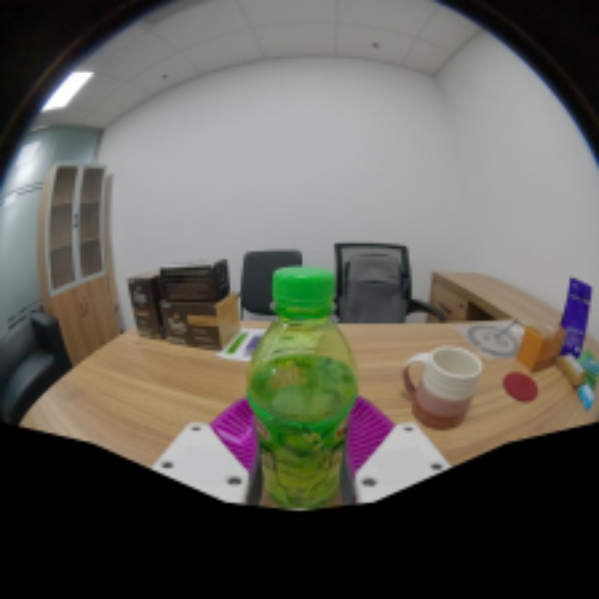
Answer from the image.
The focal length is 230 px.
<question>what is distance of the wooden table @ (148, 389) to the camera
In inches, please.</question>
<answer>11.7 in</answer>
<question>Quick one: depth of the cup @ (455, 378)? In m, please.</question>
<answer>0.195 m</answer>
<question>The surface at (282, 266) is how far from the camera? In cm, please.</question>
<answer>136.6 cm</answer>
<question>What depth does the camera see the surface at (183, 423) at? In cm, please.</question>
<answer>24.0 cm</answer>
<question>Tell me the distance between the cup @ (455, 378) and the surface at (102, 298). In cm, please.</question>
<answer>252.6 cm</answer>
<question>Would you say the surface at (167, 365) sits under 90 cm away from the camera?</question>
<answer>yes</answer>
